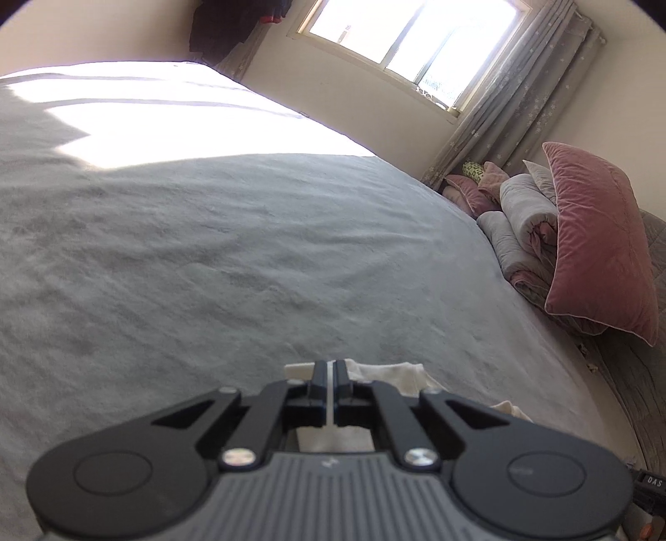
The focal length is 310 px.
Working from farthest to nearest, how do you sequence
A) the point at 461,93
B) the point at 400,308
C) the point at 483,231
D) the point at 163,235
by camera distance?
the point at 461,93 → the point at 483,231 → the point at 400,308 → the point at 163,235

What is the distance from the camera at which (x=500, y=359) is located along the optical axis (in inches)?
15.89

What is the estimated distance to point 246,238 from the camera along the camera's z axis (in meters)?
0.304

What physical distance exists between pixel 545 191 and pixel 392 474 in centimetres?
120.3

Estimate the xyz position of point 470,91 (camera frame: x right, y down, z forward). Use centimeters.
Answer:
(110.6, -158.3, 187.6)

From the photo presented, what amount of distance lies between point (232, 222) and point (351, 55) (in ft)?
7.449

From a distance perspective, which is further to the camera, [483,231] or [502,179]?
[502,179]

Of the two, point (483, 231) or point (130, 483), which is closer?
point (130, 483)

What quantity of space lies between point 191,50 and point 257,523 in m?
2.312

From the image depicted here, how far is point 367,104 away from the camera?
199.0 cm

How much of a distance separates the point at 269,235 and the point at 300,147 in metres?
0.475

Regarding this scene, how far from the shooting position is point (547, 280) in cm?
77.7

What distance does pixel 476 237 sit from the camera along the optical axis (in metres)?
1.024

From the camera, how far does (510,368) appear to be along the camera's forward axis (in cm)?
40.4

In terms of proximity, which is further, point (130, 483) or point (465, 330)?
point (465, 330)

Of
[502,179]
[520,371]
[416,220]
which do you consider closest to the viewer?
[520,371]

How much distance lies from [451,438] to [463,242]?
2.858 ft

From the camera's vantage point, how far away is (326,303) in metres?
0.296

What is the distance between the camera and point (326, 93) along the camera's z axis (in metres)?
1.975

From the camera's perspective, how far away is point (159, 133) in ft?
1.306

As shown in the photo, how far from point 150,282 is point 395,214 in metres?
0.559

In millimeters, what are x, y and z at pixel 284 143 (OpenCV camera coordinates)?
(-106, -348, 662)

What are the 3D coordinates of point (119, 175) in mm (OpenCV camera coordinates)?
(-234, -131, 270)
